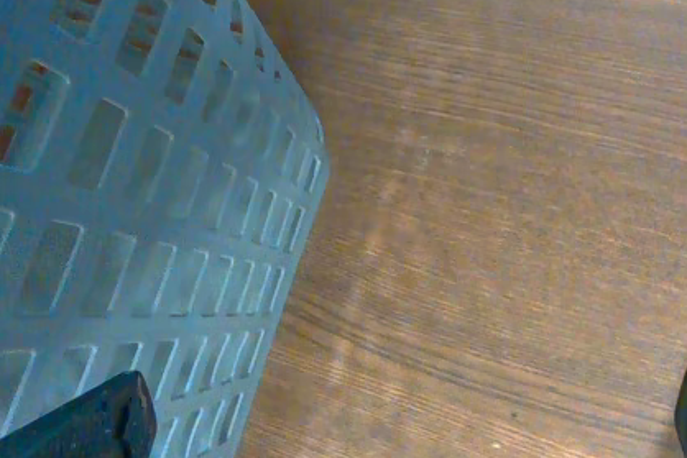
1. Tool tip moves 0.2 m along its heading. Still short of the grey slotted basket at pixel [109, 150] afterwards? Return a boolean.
false
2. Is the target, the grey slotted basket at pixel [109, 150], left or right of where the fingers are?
I'd say left.
